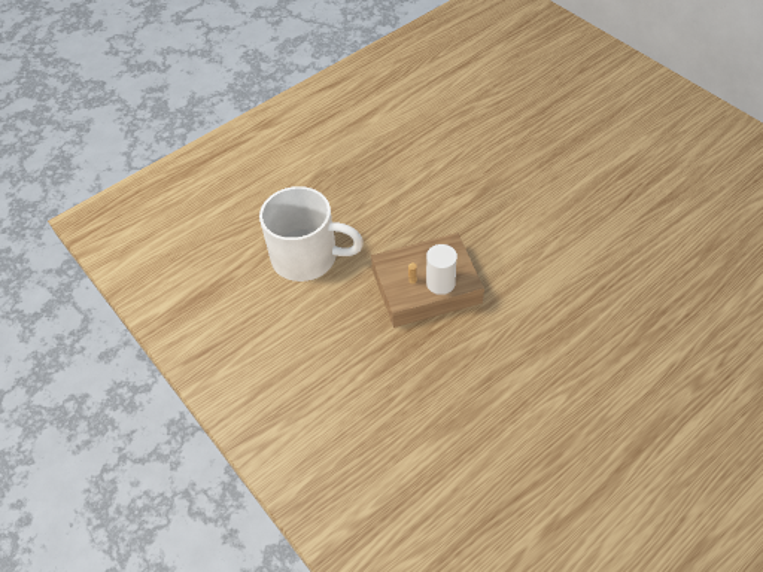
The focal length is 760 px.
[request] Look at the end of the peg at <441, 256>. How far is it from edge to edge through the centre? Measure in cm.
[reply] 3.2 centimetres.
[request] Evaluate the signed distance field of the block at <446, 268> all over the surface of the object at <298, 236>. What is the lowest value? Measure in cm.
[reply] 1.3 centimetres.
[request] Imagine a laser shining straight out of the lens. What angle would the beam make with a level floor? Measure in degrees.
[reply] 54°.
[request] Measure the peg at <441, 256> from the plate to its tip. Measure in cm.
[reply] 4.8 centimetres.
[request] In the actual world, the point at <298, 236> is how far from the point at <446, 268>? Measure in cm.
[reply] 21.4 centimetres.
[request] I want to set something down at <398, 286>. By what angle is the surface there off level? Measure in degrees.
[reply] 0°.
